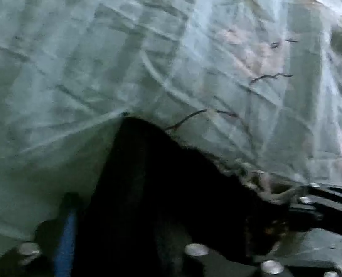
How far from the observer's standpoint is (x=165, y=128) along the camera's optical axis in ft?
0.472

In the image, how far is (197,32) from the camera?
16.2cm

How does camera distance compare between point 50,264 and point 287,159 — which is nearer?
point 50,264

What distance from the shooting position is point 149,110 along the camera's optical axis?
141mm

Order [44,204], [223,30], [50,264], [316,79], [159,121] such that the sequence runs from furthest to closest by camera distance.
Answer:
[316,79] > [223,30] > [159,121] > [44,204] > [50,264]

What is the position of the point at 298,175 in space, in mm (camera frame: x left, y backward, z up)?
(-102, -183, -29)

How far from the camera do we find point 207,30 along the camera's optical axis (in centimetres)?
16.7

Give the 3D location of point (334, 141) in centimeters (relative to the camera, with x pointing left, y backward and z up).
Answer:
(-16.7, -21.9, -0.4)

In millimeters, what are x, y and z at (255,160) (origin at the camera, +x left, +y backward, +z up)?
(-58, -168, -15)

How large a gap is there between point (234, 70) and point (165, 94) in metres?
0.058

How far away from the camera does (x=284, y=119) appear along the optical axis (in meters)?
0.184

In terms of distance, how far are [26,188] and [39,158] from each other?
0.054 feet

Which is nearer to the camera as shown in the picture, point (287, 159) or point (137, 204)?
point (137, 204)

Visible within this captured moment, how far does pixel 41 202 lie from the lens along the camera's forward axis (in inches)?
4.42

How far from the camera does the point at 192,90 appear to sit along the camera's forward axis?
154 mm

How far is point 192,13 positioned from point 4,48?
12.4 centimetres

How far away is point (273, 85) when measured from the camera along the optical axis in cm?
18.5

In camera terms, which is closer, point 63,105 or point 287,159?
point 63,105

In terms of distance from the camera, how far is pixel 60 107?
12.1 centimetres

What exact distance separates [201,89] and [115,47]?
58mm

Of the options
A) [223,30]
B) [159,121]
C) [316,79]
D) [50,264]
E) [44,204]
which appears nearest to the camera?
[50,264]

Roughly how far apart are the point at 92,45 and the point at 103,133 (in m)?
0.051
